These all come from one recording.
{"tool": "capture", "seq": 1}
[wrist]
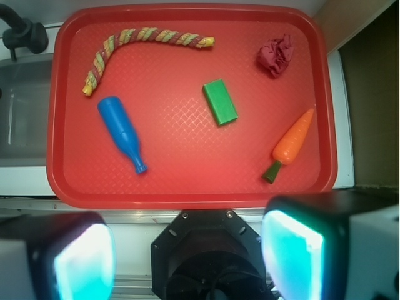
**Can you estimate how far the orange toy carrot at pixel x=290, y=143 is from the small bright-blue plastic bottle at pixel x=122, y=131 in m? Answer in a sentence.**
That's roughly 0.227 m.

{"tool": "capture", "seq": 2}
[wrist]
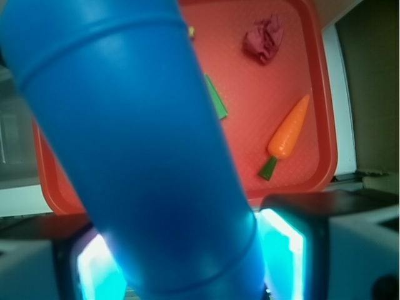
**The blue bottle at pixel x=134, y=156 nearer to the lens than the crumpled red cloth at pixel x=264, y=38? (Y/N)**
Y

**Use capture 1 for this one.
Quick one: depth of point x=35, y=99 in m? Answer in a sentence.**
The depth is 0.301 m.

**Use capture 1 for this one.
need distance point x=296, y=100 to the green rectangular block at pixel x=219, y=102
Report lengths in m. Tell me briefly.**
Roughly 0.120 m.

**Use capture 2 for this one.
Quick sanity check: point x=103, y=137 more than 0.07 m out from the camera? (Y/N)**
N

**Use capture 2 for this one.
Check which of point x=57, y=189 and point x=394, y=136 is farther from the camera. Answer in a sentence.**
Point x=57, y=189 is more distant.

